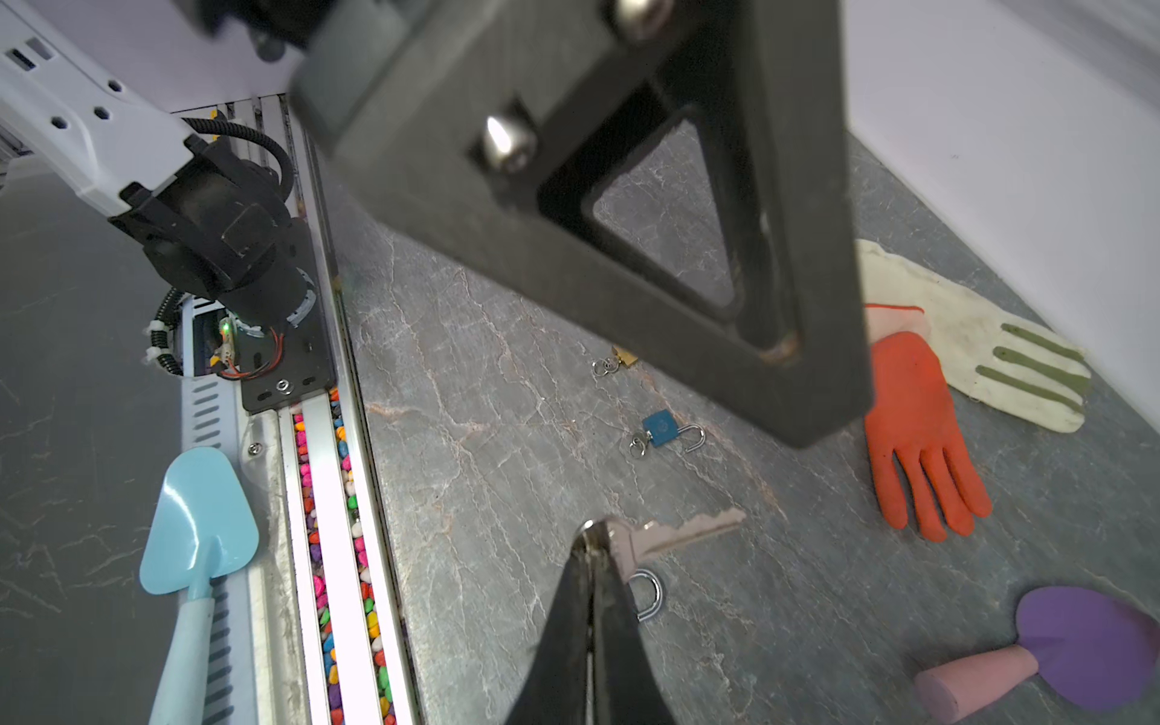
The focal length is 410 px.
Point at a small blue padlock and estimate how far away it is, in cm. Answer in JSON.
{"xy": [662, 429], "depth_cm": 35.6}
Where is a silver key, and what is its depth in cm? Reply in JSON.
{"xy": [646, 542], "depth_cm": 9.4}
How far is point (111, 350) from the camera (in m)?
0.36
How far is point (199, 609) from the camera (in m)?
0.27
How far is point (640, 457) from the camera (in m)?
0.35
